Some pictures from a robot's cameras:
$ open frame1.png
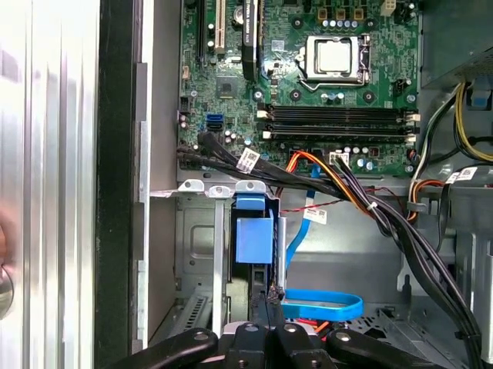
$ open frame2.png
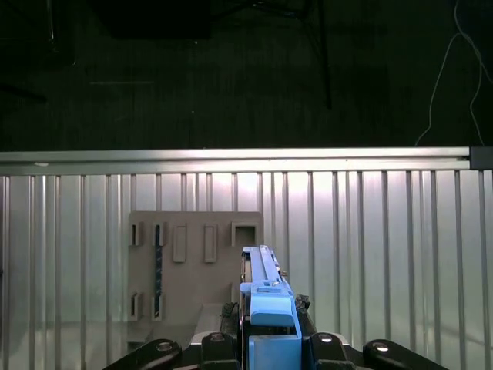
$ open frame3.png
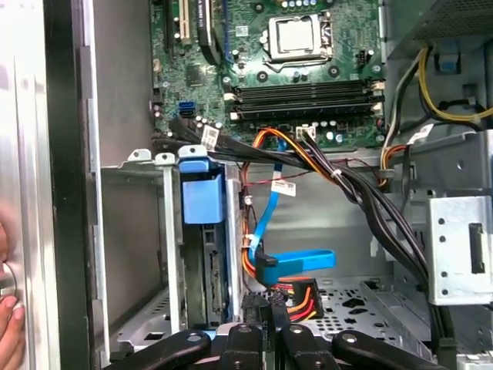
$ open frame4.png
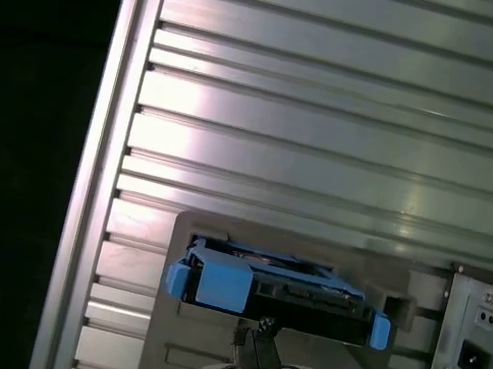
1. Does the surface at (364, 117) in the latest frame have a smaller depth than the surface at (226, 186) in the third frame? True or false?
false
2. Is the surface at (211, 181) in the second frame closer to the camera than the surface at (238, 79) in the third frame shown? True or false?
false
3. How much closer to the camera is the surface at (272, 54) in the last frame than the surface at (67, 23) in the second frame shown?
90.7 centimetres
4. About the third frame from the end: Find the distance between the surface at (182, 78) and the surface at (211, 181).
roughly 95.2 centimetres
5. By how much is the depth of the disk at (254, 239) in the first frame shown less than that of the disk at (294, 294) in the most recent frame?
3.8 centimetres
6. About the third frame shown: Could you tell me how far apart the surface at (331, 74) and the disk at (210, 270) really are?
roughly 23.9 centimetres
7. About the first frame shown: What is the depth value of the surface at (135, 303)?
roughly 16.6 centimetres
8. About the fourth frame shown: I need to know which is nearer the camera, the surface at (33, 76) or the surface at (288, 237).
the surface at (288, 237)
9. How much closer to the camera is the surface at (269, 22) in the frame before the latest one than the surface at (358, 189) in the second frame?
16.5 centimetres
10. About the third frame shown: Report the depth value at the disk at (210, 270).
roughly 19.2 centimetres
